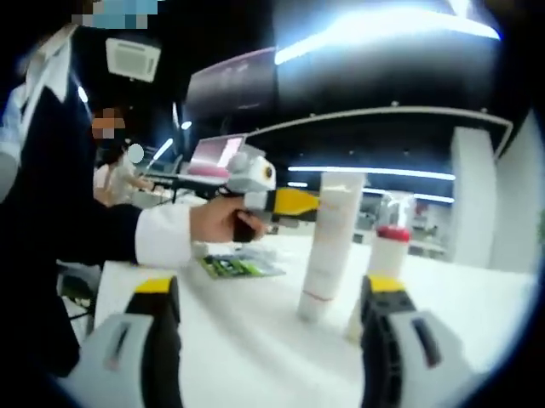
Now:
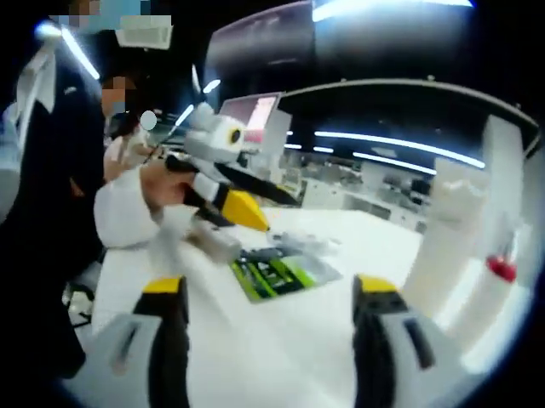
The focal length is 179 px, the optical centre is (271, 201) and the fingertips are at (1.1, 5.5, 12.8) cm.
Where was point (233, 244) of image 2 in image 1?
[202, 245]
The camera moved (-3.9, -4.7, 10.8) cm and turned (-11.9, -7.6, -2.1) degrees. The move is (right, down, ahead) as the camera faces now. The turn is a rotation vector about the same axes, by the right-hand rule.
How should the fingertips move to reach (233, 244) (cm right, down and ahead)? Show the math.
Same point in image 1: (202, 245)
Lens distortion: too large to triangulate
Depth by eye ~ 23.8 cm
Right of the camera ~ -5.2 cm
Down from the camera ~ 6.0 cm
From the fingertips = (right, down, depth) - fingertips = (-5.2, 6.0, 23.8) - (1.1, 5.5, 12.8) = (-6.3, 0.5, 11.0) cm
Between the fingers? no
